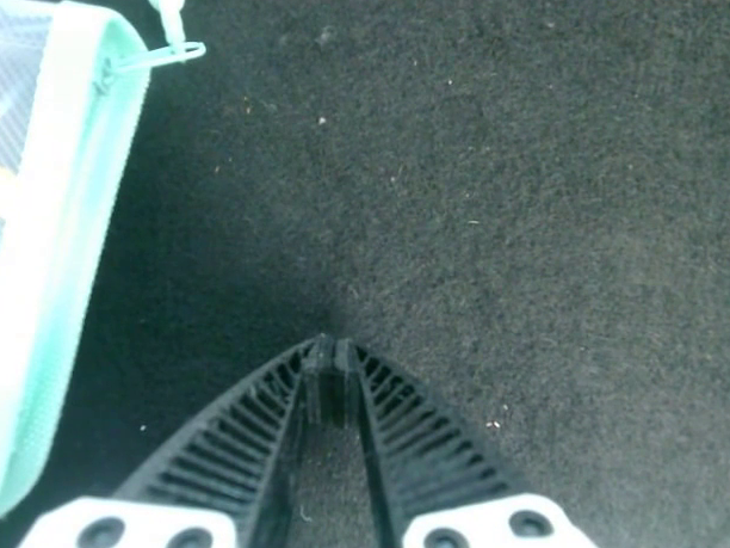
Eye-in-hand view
(1) How much greater is the camera distance to the point at column 581, row 236 than to the point at column 554, row 540? Answer in centimetres. Tell me briefly.
Solution: Depth difference is 7.4cm.
(2) Is the point at column 459, row 515 or the point at column 406, row 197 the nearer one? Tell me briefly.
Solution: The point at column 459, row 515 is closer.
(3) What is the distance between the point at column 661, row 233 and the point at column 459, row 515, measured point to point? Answer in centimetres. Tell me briefly.
Solution: They're about 10.8cm apart.
(4) How much more depth does the point at column 340, row 25 have than the point at column 202, row 536? Answer in centimetres. Tell me briefly.
Solution: About 7.9cm.
(5) Looking at this photo, what's the depth of the point at column 661, row 233? Answer in centimetres. Tell me briefly.
Solution: 14.7cm or so.
